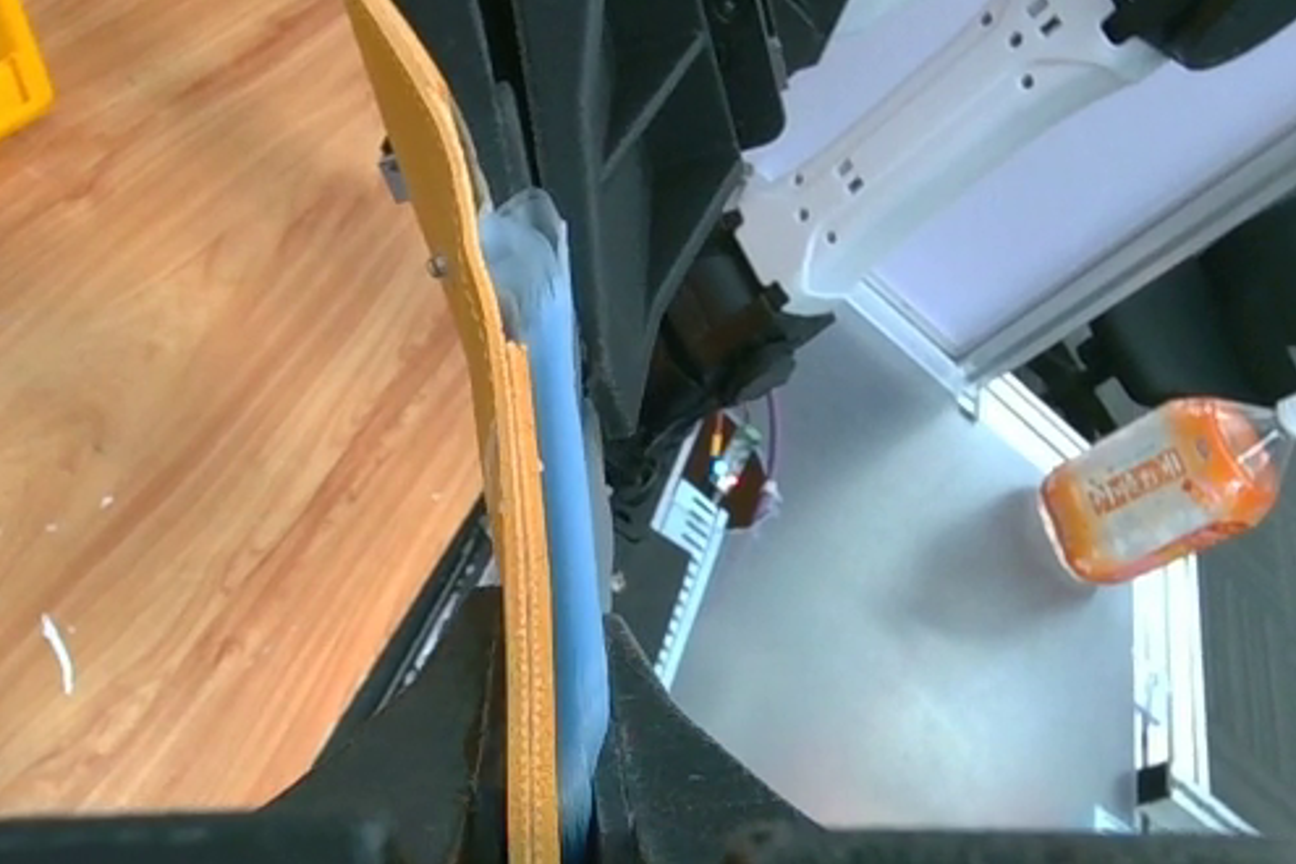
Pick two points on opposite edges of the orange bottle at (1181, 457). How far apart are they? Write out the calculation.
True size: about 10.5 cm
Edges: (1160, 406), (1216, 542)
Size in pixels = sqrt((1216 - 1160)^2 + (542 - 406)^2) = 147 px
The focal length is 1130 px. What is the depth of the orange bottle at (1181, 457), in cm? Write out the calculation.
Depth = focal length * true size / size in pixels = 1130 * 10.5 / 147 = 80.7 cm
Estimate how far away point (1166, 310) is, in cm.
235.1
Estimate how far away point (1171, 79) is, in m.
0.754
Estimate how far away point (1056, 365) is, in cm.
251.2
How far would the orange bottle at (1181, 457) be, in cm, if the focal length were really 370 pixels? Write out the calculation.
Depth = focal length * true size / size in pixels = 370 * 10.5 / 147 = 26.4 cm
